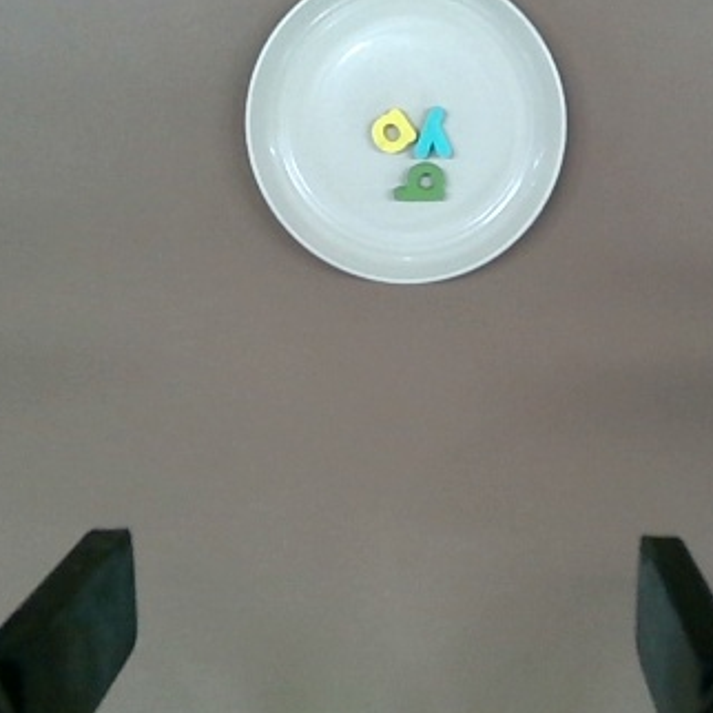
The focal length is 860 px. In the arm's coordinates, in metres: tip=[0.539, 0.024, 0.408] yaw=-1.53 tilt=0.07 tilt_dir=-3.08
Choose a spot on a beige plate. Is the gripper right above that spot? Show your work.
Beige plate: pixel (406, 40)
Where the gripper would land: (426, 216)
Offset right in the picture: about -0.010 m
Offset up in the picture: about 0.112 m
Picture right, in the arm's axes = (cos(yaw), sin(yaw)) = (cos(-1.53), sin(-1.53)) = (0.041, -0.999)
Picture up, in the arm's axes = (-sin(yaw), cos(yaw)) = (0.999, 0.041)
Move = offset right * picture right + offset up * picture up = -0.010 * (0.041, -0.999) + 0.112 * (0.999, 0.041) = (0.111, 0.015) m
Goal = tip + move = (0.539, 0.024) + (0.111, 0.015) = (0.650, 0.039) m
Distance to move = sqrt(0.111^2 + 0.015^2) = 0.112 m
Lined up (within 0.02 m)? 0.112 >= 0.02, so no
